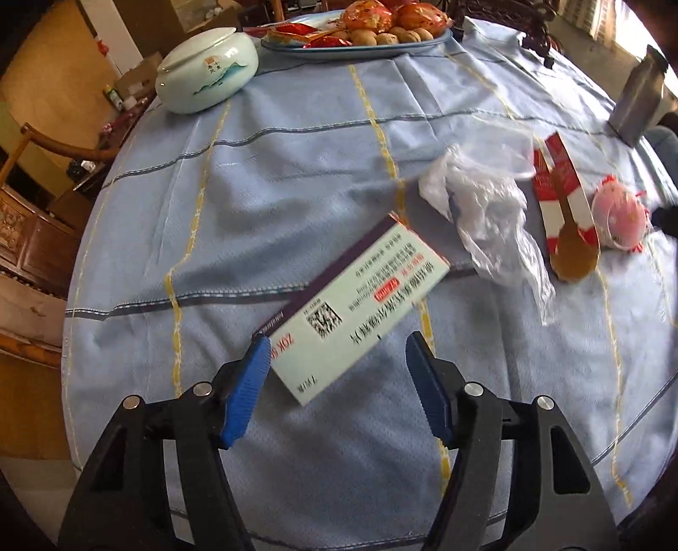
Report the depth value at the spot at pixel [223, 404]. Roughly 6.6cm.
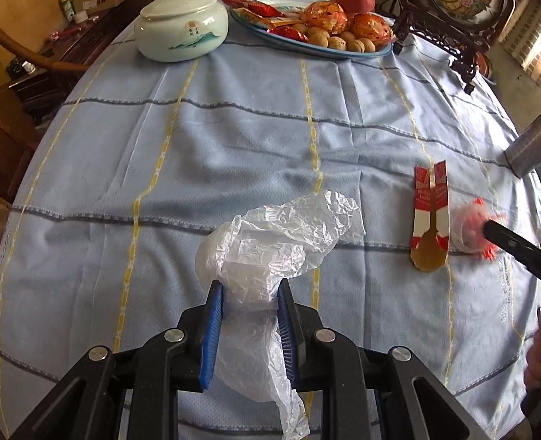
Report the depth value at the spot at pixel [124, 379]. Roughly 5.6cm.
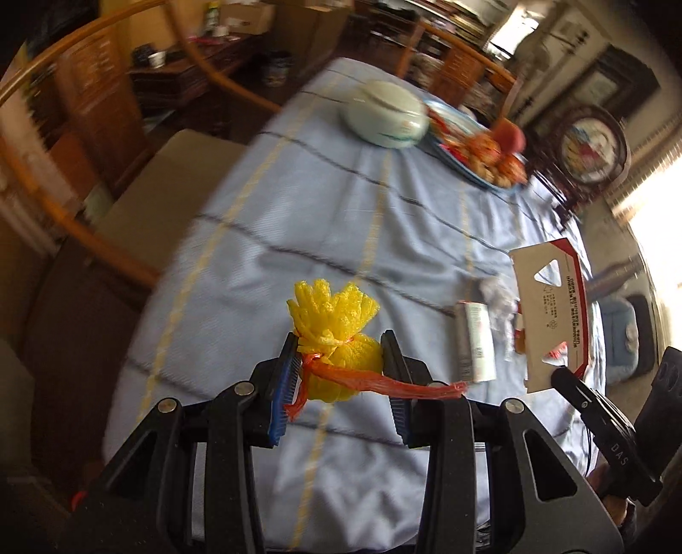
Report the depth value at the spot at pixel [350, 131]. Roughly 38.5cm.
